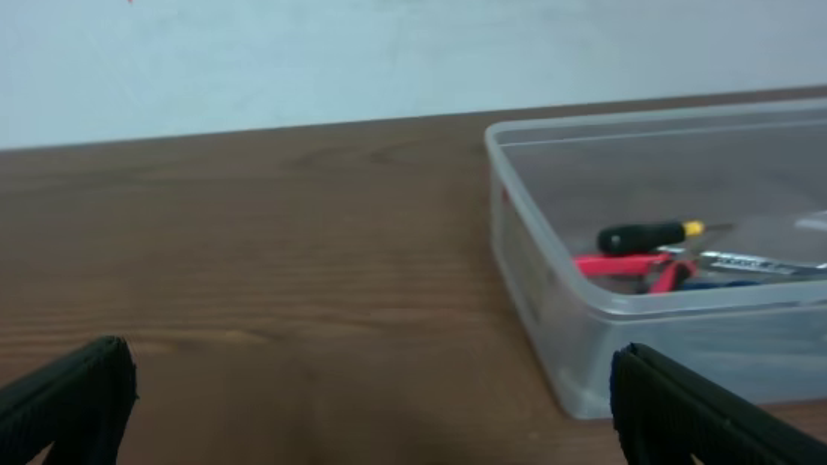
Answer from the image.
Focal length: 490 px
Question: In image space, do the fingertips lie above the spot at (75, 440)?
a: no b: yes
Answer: b

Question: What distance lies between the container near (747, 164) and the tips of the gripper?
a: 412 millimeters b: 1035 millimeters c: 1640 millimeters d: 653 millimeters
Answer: a

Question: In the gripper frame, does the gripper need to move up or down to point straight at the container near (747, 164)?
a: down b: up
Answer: a

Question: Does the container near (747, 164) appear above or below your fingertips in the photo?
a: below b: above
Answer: b

